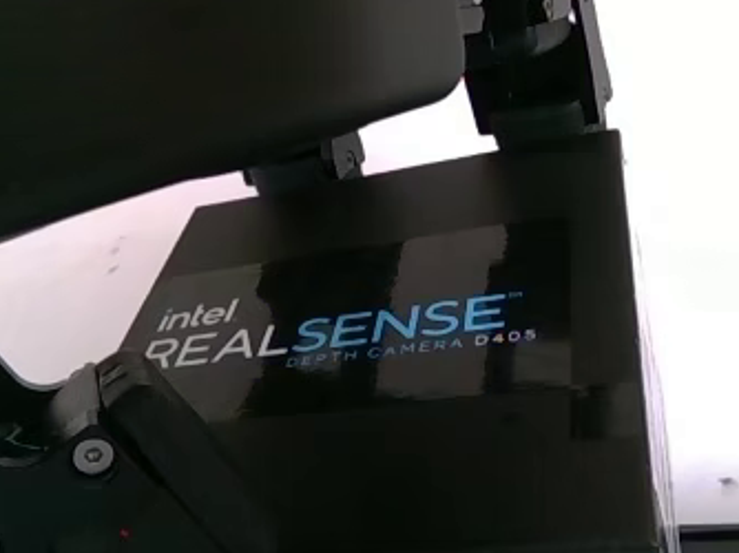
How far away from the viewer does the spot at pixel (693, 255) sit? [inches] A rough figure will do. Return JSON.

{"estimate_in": 11}

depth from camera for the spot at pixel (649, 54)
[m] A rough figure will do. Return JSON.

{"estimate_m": 0.34}

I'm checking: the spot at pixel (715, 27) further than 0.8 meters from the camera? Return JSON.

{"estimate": false}

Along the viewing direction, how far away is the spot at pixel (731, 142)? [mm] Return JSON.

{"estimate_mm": 299}

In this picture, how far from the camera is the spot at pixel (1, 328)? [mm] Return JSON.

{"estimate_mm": 304}

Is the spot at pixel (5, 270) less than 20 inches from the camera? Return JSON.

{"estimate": true}

